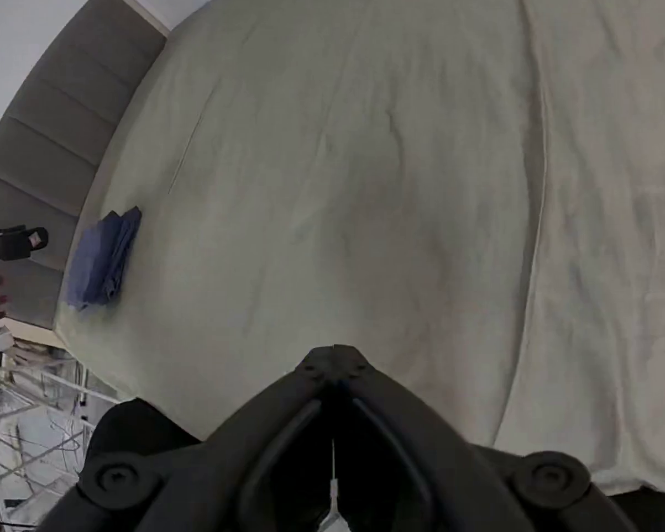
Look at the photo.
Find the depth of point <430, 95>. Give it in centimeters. 25.6 cm.
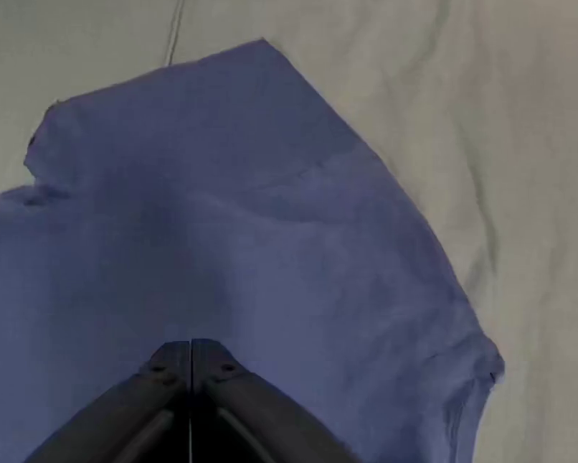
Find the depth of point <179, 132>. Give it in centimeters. 26.1 cm.
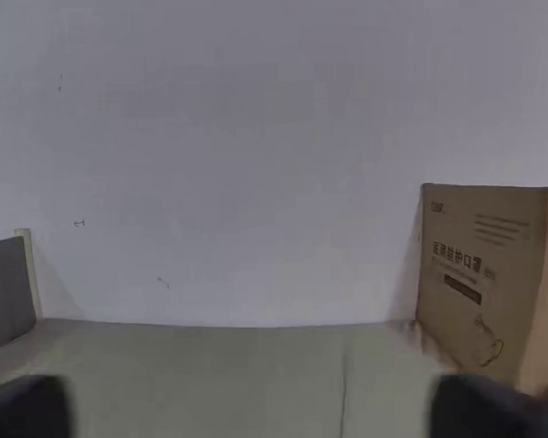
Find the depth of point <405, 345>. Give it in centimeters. 91.9 cm.
